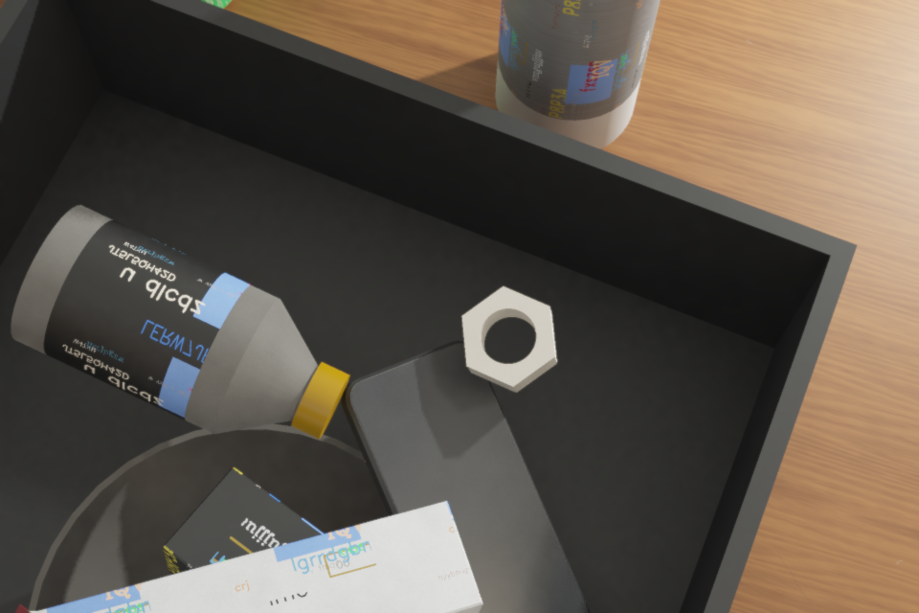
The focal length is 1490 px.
Relative to the camera, the nut @ column 500, row 309 sits at a depth of 65 centimetres.
Given point column 226, row 358 and point column 302, row 311, the farther one from the lens is point column 302, row 311.
Between the bottle @ column 170, row 329 and point column 171, row 420, the nearer to the camera turns out to be the bottle @ column 170, row 329.
